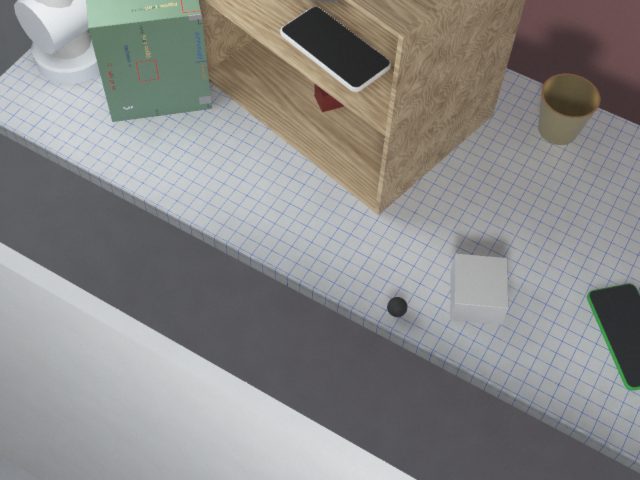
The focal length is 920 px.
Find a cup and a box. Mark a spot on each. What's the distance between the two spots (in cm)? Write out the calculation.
Cup: at (568, 102), depth ≈ 146.7 cm
Box: at (479, 289), depth ≈ 125.8 cm
Gap across the image ≈ 33.7 cm
Depth gap = 146.7 − 125.8 = 20.9 cm
Straight-line distance = √(gap across the image² + depth gap²) = √(33.7² + 20.9²) = 39.7 cm
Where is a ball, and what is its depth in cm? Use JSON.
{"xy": [397, 307], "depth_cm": 126.5}
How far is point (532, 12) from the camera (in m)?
1.71
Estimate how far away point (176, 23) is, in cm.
131.3
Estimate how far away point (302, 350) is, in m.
2.26
